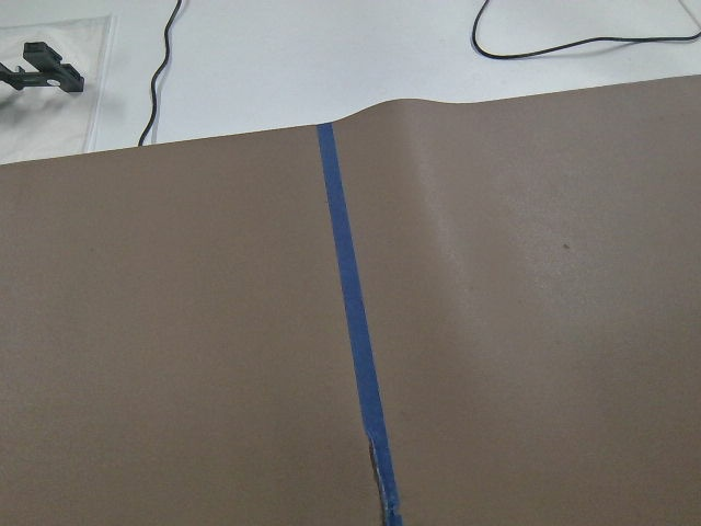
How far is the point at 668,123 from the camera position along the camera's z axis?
324 mm

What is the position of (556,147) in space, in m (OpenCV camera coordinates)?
(0.128, -0.074, 0.318)

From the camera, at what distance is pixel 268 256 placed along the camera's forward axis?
286 mm

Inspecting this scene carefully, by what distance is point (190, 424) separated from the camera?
243mm

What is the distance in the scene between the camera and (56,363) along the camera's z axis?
261mm

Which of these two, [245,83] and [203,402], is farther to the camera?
[245,83]

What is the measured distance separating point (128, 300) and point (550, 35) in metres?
0.492

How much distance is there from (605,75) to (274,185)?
38.0 centimetres

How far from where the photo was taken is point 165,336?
0.870 ft

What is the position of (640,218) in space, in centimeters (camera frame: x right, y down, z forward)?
(16.4, -2.7, 28.9)

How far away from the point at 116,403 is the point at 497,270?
0.207m

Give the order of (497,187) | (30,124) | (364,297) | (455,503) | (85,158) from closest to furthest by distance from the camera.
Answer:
(455,503), (364,297), (497,187), (85,158), (30,124)

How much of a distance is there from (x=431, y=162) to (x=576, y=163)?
8.8 cm

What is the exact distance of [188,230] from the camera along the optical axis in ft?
0.975

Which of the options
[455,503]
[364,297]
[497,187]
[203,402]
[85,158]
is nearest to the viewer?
[455,503]

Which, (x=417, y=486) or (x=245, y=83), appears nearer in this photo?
(x=417, y=486)

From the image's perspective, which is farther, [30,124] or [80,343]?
[30,124]

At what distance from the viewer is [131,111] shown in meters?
0.494

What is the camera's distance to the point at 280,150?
32.4 cm

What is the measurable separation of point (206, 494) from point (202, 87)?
0.406 metres

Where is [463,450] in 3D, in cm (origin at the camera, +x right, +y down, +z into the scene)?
(5.1, 8.4, 23.2)

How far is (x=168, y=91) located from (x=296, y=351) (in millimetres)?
362

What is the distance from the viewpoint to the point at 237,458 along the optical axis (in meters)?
0.234
